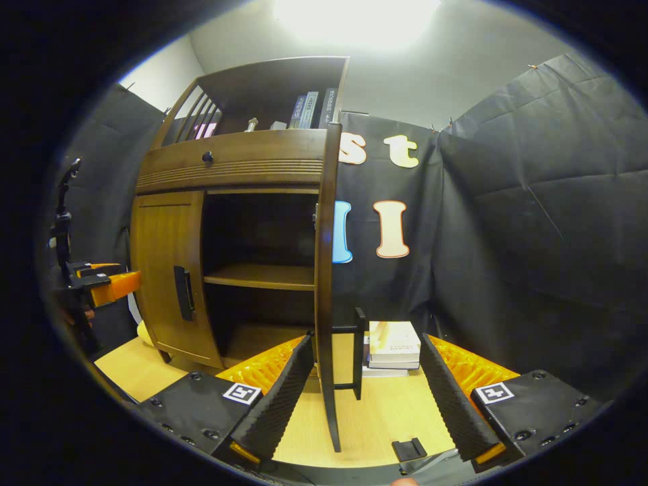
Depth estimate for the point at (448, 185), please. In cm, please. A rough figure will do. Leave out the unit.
93
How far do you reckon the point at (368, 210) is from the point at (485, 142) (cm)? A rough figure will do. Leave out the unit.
68
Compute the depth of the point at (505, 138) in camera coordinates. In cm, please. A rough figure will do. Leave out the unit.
51
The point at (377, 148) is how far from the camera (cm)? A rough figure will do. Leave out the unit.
107
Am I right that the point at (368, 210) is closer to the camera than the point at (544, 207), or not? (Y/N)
N
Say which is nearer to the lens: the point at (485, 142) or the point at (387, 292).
point at (485, 142)
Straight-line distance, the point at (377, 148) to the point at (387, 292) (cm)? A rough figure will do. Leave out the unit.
88
